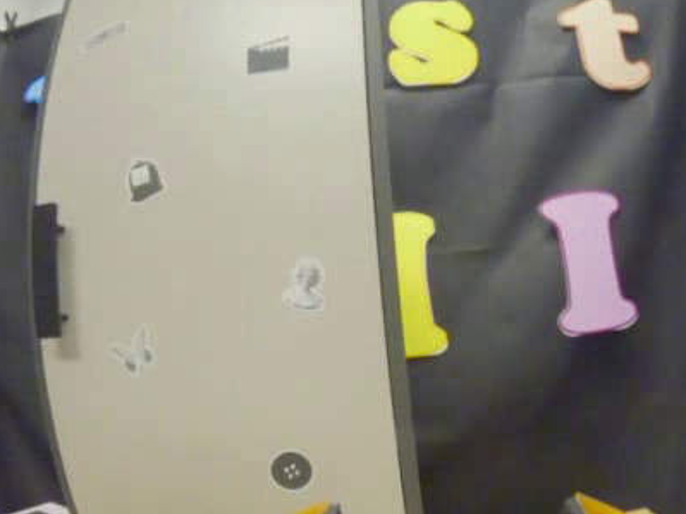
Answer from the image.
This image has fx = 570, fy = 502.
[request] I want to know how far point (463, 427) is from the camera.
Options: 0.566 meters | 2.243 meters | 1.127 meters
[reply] 1.127 meters
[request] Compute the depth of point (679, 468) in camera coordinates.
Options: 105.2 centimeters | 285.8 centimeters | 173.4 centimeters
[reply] 105.2 centimeters
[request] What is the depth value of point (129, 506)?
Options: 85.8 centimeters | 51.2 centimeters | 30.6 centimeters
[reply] 51.2 centimeters
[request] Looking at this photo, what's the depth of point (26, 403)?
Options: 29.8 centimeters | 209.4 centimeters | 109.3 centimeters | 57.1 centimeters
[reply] 109.3 centimeters
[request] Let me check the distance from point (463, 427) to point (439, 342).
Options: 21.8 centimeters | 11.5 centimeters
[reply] 21.8 centimeters
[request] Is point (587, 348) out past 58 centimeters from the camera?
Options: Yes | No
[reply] Yes
